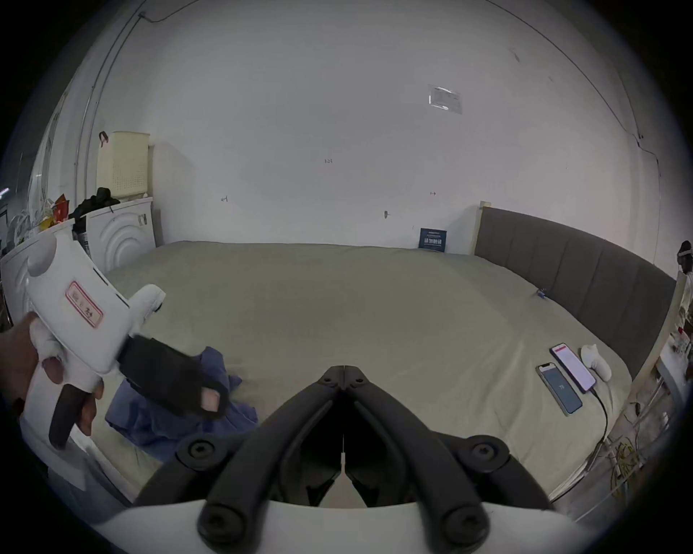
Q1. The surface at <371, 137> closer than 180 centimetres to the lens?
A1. Yes

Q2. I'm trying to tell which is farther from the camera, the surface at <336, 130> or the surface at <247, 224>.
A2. surface at <247, 224>

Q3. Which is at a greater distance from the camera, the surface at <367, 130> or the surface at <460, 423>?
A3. surface at <367, 130>

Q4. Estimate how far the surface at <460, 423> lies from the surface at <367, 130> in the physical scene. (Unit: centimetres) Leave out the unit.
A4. 122.9

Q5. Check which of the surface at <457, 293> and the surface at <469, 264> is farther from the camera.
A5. surface at <469, 264>

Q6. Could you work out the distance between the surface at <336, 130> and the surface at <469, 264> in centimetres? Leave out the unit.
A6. 96.8

